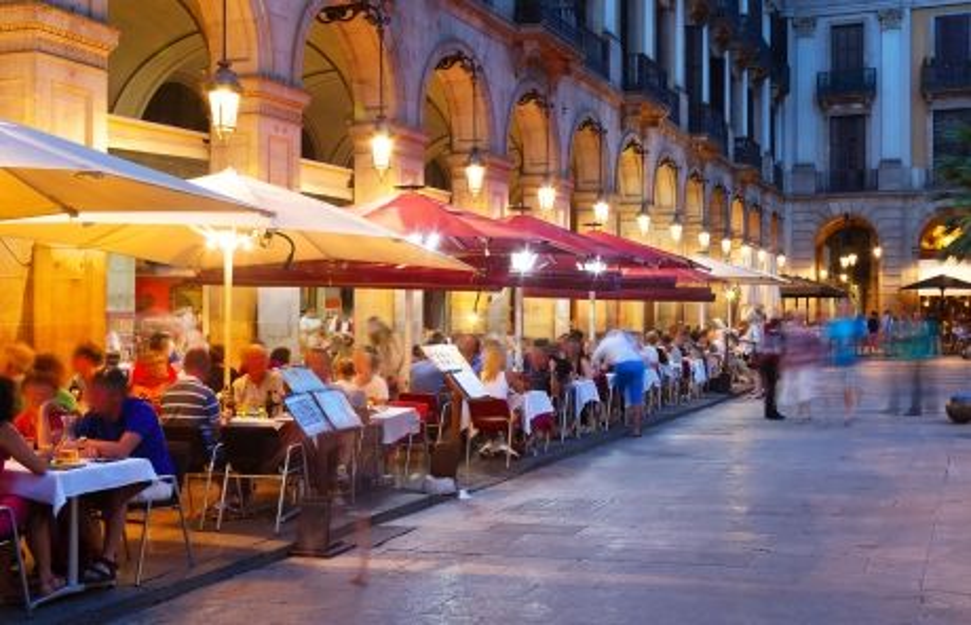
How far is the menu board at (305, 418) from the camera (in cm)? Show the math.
Edges: (290, 394), (317, 436)
Actual size ~ 35.1 cm
Apparent size = sqrt((317 - 290)**2 + (436 - 394)**2) = 50 px
Focal length ~ 1340 px
Distance = focal length * actual size / apparent size = 1340 * 35.1 / 50 = 940.7 cm
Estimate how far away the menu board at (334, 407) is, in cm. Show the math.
Edges: (324, 389), (350, 429)
Actual size ~ 35.9 cm
Apparent size = sqrt((350 - 324)**2 + (429 - 389)**2) = 48 px
Distance = focal length * actual size / apparent size = 1340 * 35.9 / 48 = 1002.2 cm
